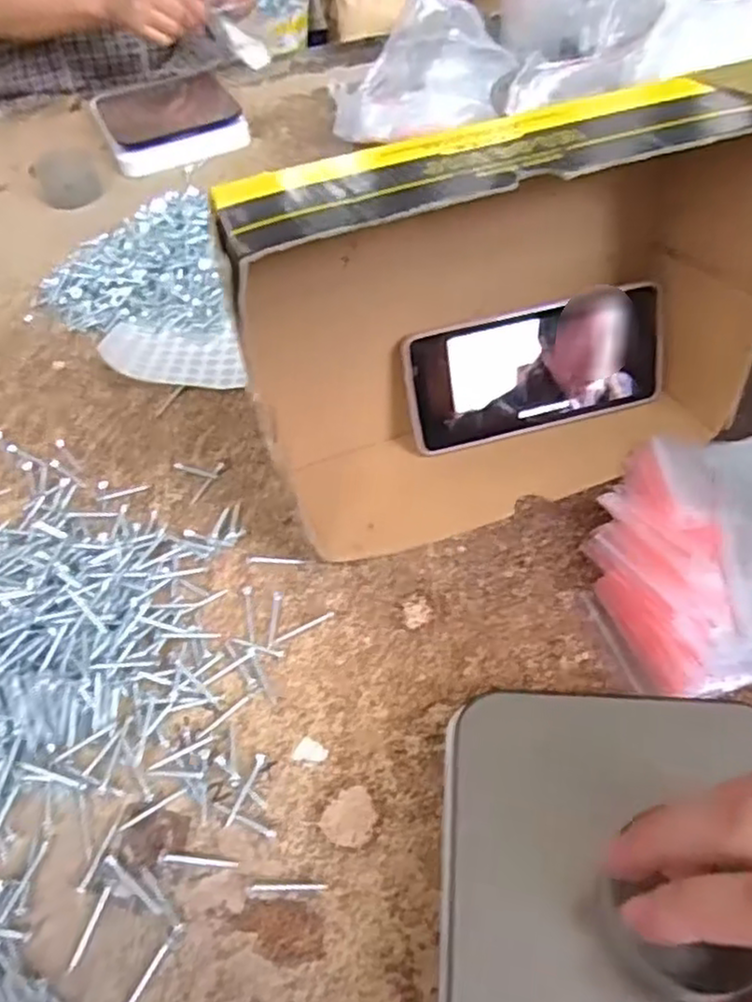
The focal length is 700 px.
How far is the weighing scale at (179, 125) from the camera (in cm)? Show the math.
Edges: (106, 140), (240, 106)
True size across the line of sight ≈ 16.1 cm
Apparent size = sqrt((240 - 106)^2 + (140 - 106)^2) = 138 px
Distance = focal length * true size / apparent size = 700 * 16.1 / 138 = 81.7 cm
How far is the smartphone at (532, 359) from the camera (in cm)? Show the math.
Edges: (408, 400), (658, 335)
True size across the line of sight ≈ 16.1 cm
Apparent size = sqrt((658 - 408)^2 + (400 - 335)^2) = 258 px
Distance = focal length * true size / apparent size = 700 * 16.1 / 258 = 43.7 cm
